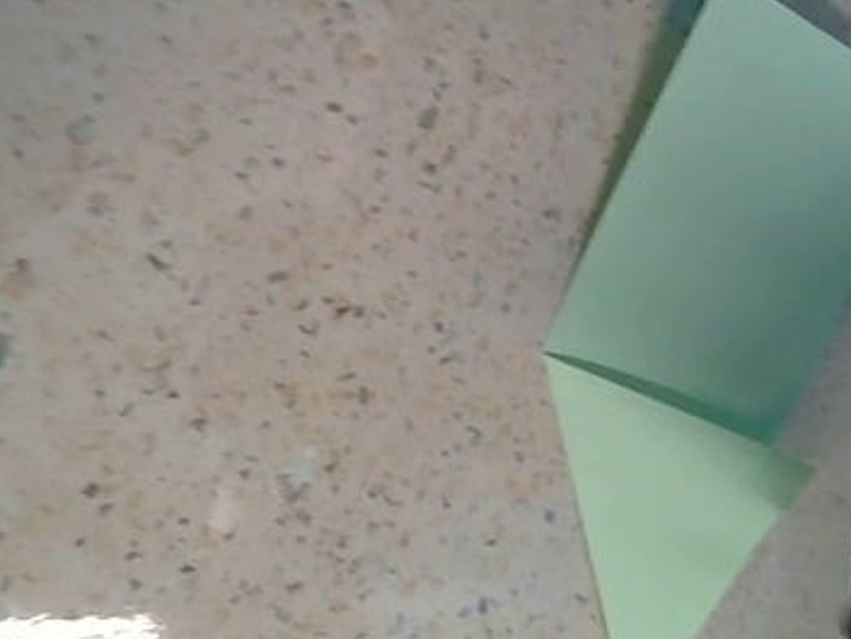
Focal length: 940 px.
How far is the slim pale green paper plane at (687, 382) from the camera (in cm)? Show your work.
Physical span: about 16.5 cm
Opposite edges: (600, 597), (829, 37)
Span in pixels = sqrt((829 - 600)^2 + (597 - 37)^2) = 605 px
Depth = focal length * physical span / span in pixels = 940 * 16.5 / 605 = 25.6 cm
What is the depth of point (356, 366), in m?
0.18
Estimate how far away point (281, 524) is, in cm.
17.5
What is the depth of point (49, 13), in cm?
13.0
